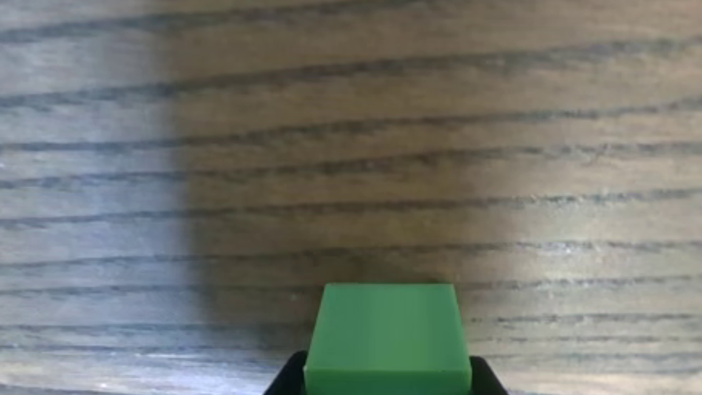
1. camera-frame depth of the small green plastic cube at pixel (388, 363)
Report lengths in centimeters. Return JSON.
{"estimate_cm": 7.8}
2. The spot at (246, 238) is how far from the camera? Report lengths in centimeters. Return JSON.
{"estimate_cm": 10.2}
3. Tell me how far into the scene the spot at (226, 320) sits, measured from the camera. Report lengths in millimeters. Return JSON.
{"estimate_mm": 108}
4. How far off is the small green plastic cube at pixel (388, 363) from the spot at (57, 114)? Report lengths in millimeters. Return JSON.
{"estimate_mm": 75}
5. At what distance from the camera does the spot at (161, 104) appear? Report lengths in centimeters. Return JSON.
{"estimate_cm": 9.5}
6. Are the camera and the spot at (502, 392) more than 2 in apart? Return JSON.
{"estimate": true}
